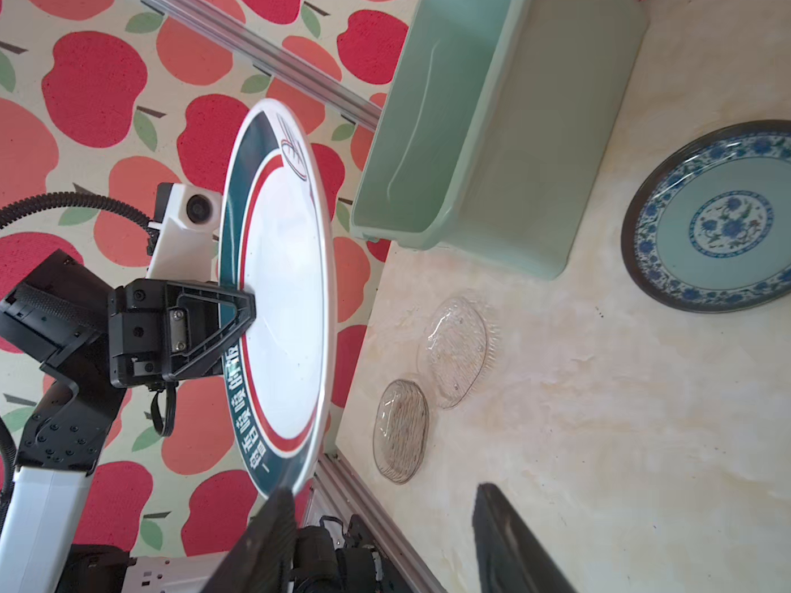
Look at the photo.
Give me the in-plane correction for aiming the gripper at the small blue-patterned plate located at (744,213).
Right: 29.4 centimeters, up: 0.1 centimeters
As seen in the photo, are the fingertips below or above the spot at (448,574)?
Above
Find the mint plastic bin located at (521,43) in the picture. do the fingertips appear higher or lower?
Lower
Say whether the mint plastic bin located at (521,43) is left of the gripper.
Nope
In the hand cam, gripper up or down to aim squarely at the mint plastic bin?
Up
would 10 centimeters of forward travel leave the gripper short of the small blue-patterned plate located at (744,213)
Yep
